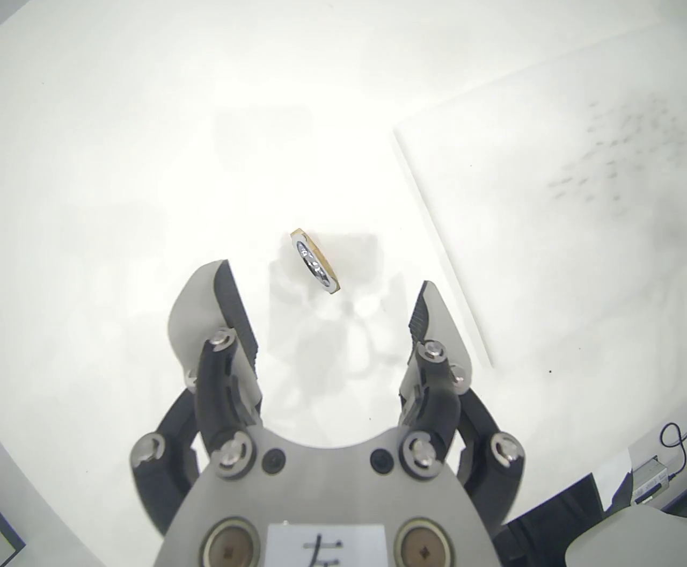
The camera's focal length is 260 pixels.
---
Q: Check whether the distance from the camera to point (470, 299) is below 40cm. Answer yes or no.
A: yes
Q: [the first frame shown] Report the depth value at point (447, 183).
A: 18.2cm
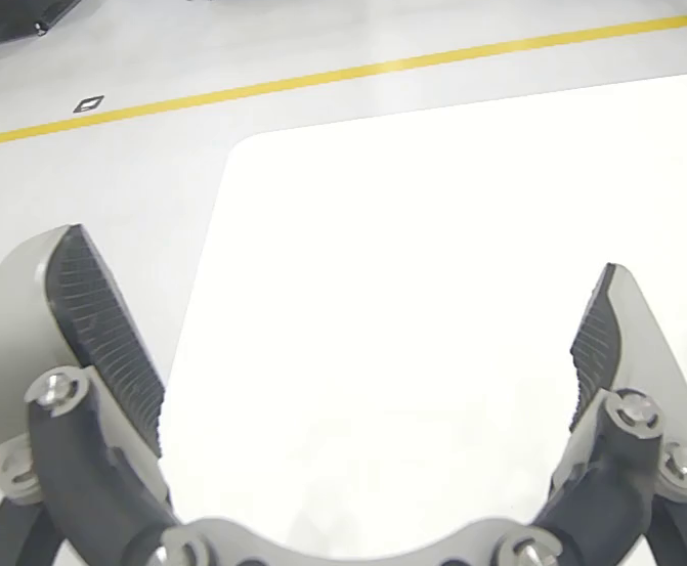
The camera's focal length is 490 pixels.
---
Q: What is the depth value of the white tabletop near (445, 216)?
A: 35.5cm
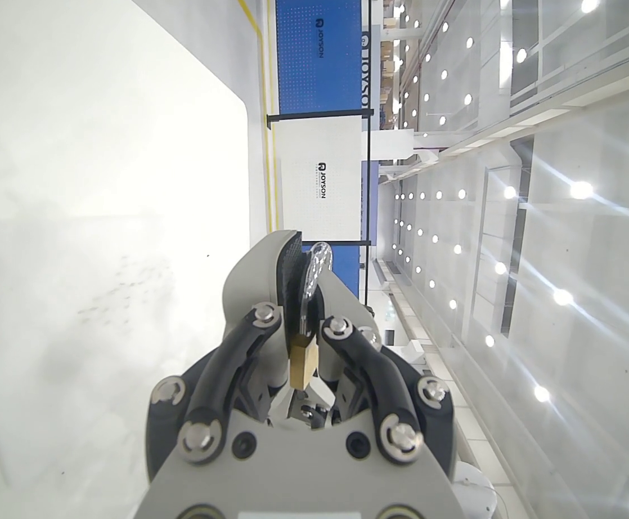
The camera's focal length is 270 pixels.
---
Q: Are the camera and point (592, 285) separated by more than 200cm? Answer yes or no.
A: yes
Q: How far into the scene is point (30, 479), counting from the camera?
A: 18.7cm
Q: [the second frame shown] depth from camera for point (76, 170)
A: 183.9cm
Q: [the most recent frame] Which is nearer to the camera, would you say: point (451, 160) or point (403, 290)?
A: point (451, 160)
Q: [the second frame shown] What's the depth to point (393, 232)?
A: 35.5cm
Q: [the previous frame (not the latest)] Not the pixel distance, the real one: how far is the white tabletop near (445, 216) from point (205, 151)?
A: 155.9cm
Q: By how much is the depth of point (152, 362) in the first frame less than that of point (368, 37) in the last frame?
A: 254.1cm
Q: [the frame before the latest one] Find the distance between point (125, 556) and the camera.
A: 6.8cm
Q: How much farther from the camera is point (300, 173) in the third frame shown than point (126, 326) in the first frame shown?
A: 297.0cm
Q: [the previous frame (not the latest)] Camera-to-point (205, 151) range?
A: 174.4cm
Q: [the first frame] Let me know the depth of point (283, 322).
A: 19.4cm
